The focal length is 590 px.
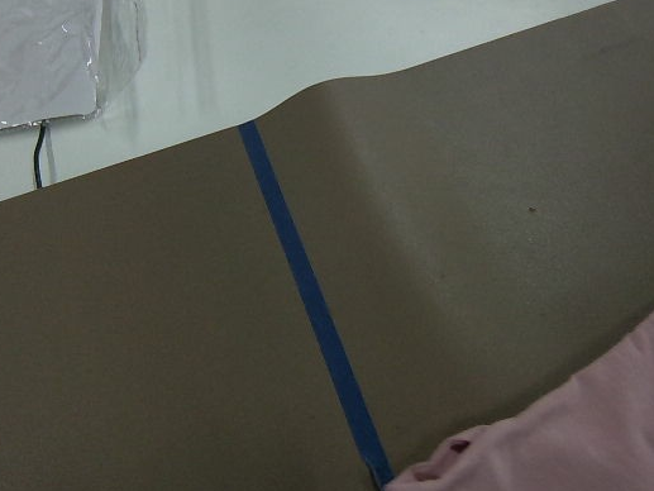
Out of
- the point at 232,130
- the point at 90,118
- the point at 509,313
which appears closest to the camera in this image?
the point at 509,313

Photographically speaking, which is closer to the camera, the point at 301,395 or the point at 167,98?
the point at 301,395

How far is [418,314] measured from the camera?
278 millimetres

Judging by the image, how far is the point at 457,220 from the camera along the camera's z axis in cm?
30.1

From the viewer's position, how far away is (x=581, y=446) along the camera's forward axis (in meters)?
0.243

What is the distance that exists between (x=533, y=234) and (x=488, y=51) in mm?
130

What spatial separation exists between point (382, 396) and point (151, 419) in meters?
0.104

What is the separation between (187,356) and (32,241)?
113 mm

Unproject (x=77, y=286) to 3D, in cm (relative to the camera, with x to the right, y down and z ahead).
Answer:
(-12.6, 2.1, 30.2)

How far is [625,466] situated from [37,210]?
0.315m

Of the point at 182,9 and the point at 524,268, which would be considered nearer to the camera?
the point at 524,268

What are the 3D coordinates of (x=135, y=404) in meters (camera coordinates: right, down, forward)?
(-0.087, 0.072, 0.270)

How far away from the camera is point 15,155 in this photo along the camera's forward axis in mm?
486

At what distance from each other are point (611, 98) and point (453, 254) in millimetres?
139

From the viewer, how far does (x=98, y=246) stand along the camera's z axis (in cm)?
31.3

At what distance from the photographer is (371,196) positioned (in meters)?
0.312

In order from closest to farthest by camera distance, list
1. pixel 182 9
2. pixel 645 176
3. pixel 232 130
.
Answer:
pixel 645 176
pixel 232 130
pixel 182 9

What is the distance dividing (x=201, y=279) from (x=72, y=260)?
0.232 ft

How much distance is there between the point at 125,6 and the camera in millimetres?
564

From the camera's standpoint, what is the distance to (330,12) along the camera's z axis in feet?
1.776

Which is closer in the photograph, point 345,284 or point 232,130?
point 345,284

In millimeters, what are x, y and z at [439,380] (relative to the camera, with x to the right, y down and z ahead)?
(50, 60, 262)

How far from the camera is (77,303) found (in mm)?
298
